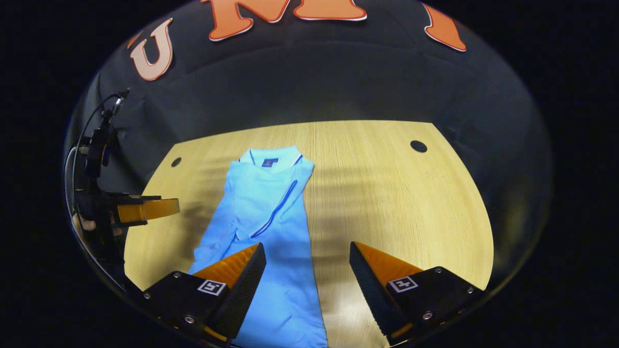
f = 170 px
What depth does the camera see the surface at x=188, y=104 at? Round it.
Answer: about 40 cm
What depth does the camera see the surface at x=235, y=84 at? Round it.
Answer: about 37 cm
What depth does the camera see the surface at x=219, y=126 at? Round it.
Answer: about 53 cm
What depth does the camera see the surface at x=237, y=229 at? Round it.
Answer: about 27 cm
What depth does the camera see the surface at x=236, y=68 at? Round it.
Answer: about 32 cm
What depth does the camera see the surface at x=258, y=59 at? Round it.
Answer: about 30 cm
